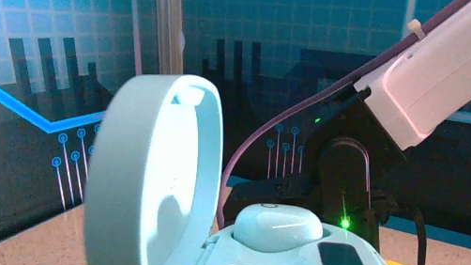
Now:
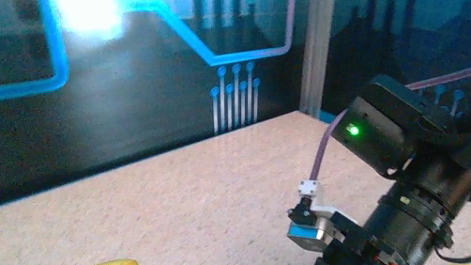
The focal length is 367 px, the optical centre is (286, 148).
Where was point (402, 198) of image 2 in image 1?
moved
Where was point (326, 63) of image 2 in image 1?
hidden
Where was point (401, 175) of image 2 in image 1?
moved
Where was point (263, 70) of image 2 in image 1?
hidden
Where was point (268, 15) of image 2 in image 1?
[113, 73]
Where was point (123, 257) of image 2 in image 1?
out of view
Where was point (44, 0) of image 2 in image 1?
out of view
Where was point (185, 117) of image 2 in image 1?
[19, 197]
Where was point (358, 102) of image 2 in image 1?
moved
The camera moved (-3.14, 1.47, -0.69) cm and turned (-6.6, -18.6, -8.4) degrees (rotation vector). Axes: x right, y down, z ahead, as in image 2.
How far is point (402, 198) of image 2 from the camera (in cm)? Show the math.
Same point in image 1: it moved, so can't triangulate
Depth ≈ 29.1 cm
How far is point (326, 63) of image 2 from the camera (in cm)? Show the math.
Same point in image 1: hidden, so can't triangulate
Depth ≈ 88.9 cm
